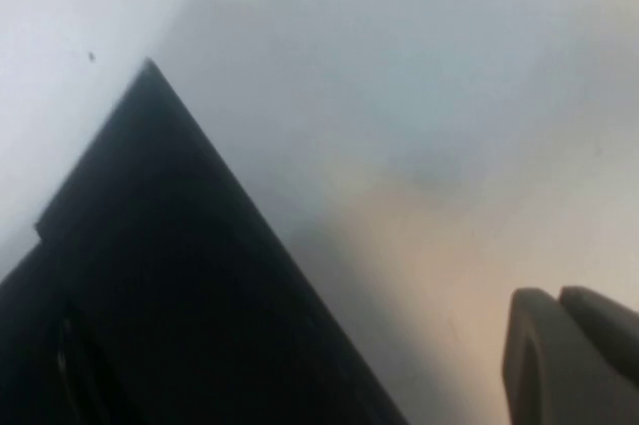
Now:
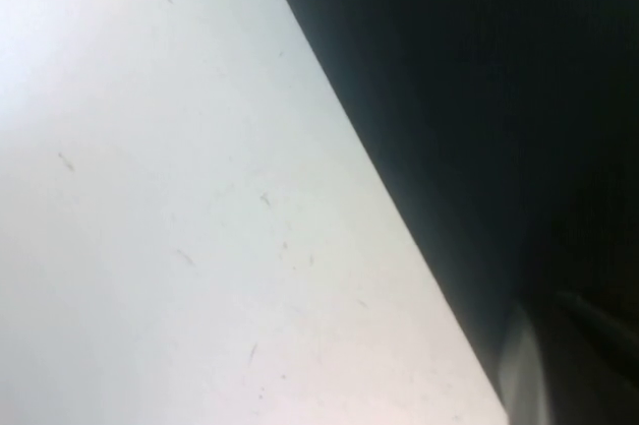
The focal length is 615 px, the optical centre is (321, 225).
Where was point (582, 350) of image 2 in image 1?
on the gripper
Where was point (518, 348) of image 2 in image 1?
on the gripper
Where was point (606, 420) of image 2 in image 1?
on the gripper
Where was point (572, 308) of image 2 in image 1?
on the gripper
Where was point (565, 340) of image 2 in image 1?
on the gripper
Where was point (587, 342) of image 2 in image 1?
on the gripper
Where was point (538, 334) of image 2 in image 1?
on the gripper
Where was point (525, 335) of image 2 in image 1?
on the gripper
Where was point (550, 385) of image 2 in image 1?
on the gripper
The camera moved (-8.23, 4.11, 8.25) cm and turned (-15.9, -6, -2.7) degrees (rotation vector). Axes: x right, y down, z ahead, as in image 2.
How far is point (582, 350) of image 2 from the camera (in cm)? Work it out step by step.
Match in image 1: it moves with the camera, so can't triangulate
Depth by eye ≈ 9.2 cm
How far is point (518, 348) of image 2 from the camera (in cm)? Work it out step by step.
Match in image 1: it moves with the camera, so can't triangulate
Depth by eye ≈ 11.4 cm
